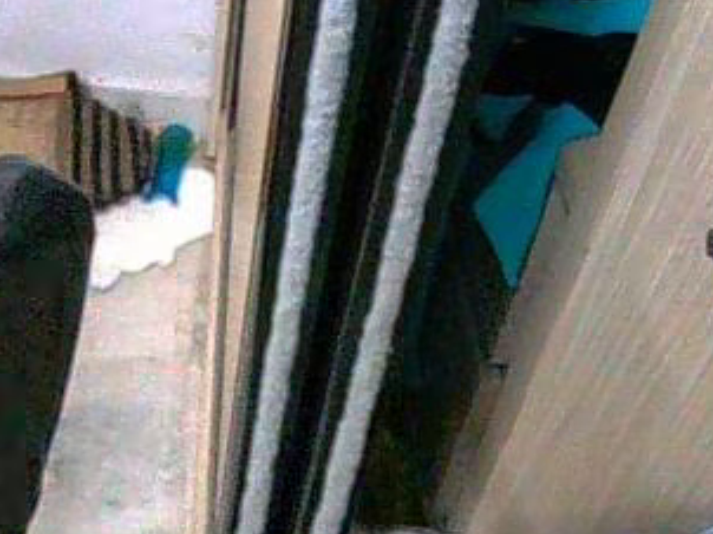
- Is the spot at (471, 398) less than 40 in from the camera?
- yes
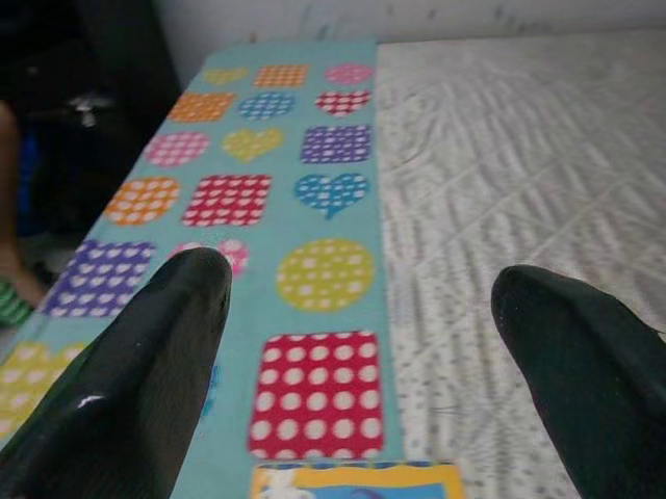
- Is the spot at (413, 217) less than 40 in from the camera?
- yes
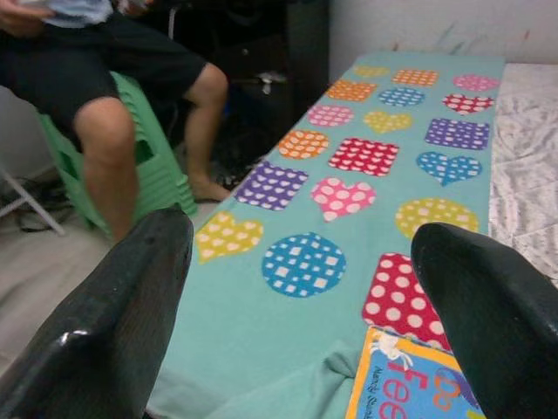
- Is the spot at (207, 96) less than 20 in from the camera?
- no
